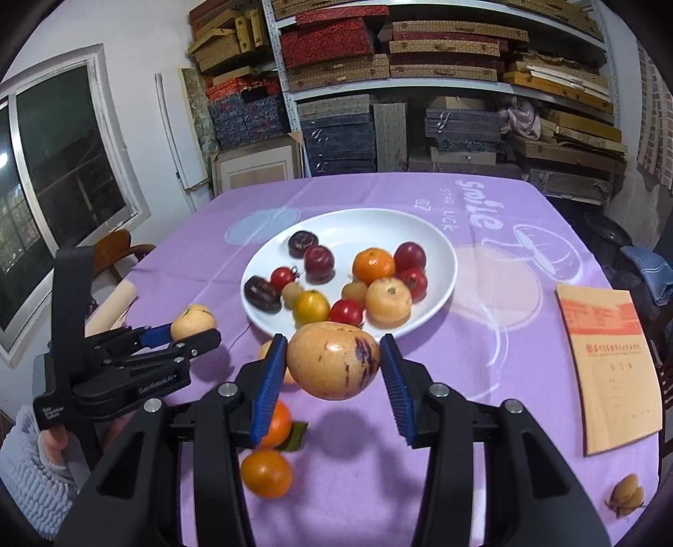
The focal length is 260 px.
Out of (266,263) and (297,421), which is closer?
(297,421)

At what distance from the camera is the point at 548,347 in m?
0.19

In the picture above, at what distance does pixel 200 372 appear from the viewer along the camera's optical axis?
0.25m

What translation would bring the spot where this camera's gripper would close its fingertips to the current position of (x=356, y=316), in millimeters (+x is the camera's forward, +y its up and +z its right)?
(108, 0, 21)

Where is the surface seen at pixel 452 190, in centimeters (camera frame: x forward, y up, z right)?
(50.1, 18.9, 26.5)

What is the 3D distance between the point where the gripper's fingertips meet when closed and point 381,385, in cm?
10.8

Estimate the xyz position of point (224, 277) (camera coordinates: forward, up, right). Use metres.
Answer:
(0.387, 0.000, -0.171)

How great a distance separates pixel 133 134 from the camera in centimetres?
93.3

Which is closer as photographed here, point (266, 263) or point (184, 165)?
point (266, 263)

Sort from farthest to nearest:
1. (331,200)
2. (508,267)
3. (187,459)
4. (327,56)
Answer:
(327,56), (331,200), (508,267), (187,459)

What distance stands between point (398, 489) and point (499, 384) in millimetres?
125

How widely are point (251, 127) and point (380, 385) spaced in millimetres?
1643

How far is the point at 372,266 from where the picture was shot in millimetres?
270

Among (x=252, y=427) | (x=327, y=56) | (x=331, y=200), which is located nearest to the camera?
(x=252, y=427)

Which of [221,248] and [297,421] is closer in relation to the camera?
[297,421]

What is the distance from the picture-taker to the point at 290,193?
2.088 feet

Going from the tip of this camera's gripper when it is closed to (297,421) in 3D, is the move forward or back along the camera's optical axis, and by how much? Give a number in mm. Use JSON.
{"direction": "forward", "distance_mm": 59}

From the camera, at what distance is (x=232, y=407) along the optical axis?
68 millimetres

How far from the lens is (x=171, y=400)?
0.716ft

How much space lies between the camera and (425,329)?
0.25 metres

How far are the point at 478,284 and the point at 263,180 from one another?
137.9cm

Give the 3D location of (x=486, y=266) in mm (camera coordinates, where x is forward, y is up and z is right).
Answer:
(301, 14, 205)

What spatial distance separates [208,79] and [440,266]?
1886mm

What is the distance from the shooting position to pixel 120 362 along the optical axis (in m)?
0.13

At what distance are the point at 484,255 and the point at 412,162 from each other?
107.5cm

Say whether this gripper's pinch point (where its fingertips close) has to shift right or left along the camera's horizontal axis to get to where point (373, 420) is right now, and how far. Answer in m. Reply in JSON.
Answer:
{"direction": "right", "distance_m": 0.032}

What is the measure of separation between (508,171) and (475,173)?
193mm
